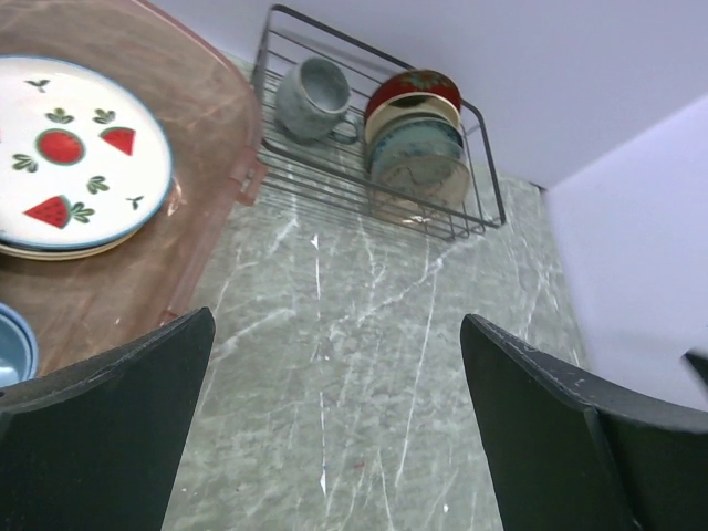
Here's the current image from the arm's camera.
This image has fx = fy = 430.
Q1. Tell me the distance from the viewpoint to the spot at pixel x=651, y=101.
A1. approx. 0.791 m

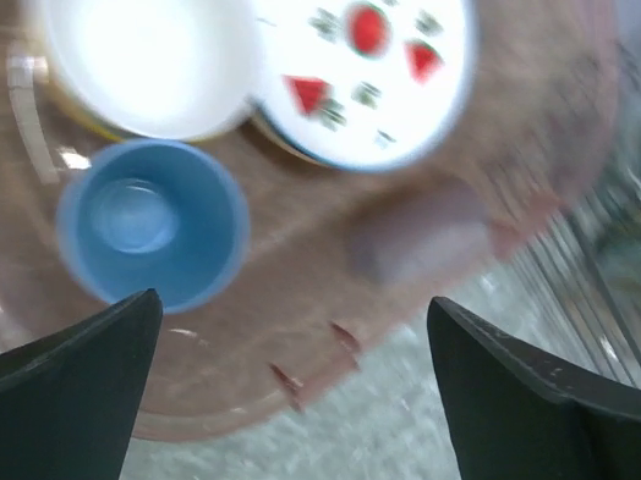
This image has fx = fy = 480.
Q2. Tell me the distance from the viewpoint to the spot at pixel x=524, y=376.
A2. approx. 0.083 m

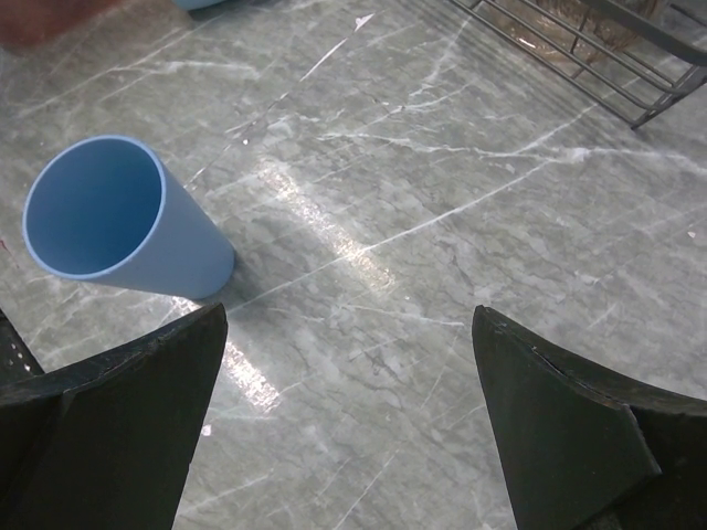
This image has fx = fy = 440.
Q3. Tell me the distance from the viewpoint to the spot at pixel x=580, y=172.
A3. approx. 0.345 m

